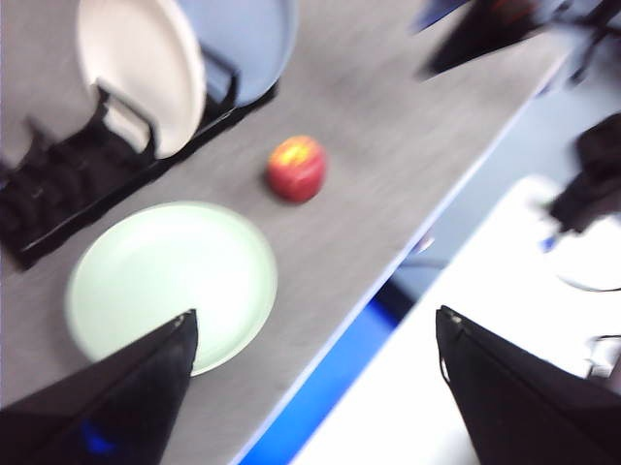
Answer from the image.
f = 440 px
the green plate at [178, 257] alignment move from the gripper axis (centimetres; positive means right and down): -15.7, 12.7
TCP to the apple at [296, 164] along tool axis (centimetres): 39.8
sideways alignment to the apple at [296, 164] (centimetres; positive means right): -2.5
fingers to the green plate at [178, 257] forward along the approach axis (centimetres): 33.9
